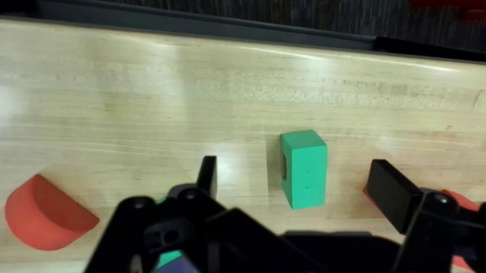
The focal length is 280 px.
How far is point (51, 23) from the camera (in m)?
0.234
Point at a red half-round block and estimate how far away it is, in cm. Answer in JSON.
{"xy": [48, 216], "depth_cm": 25.9}
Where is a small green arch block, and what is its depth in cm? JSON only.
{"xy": [308, 176], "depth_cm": 28.2}
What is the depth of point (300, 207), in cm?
29.8
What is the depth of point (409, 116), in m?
0.316
